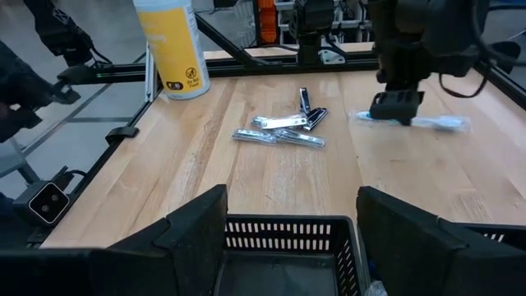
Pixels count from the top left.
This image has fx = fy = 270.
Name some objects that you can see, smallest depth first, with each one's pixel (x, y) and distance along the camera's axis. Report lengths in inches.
1. black plastic basket: [514, 236], 9.4 in
2. black plastic basket: [265, 255], 11.6 in
3. black camera: [43, 203], 13.2 in
4. silver nail clipper: [283, 135], 17.3 in
5. silver nail clipper: [264, 137], 17.5 in
6. silver nail clipper: [296, 120], 18.1 in
7. silver nail clipper: [314, 117], 18.5 in
8. yellow white canister: [170, 29], 19.3 in
9. silver nail clipper: [305, 108], 19.6 in

